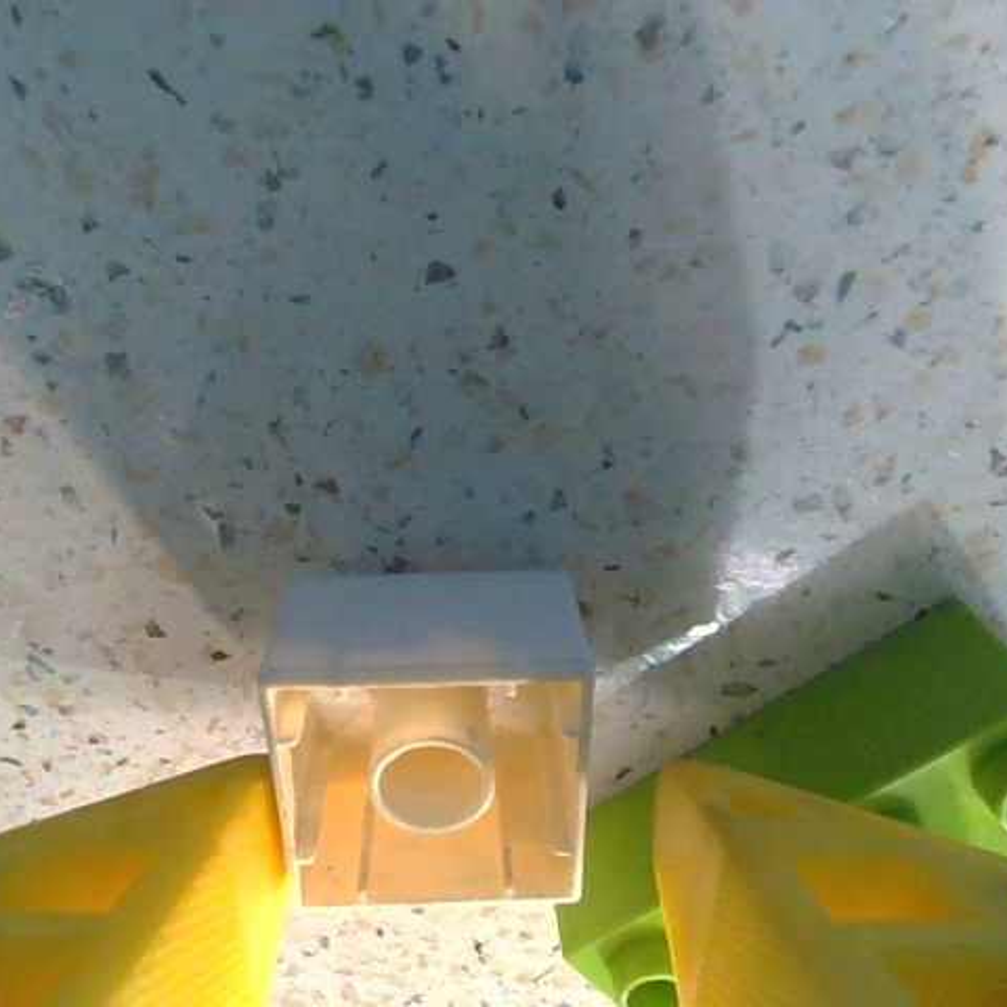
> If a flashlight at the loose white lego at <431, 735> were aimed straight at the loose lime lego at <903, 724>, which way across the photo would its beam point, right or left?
right
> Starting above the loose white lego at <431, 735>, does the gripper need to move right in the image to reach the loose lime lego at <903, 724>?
yes
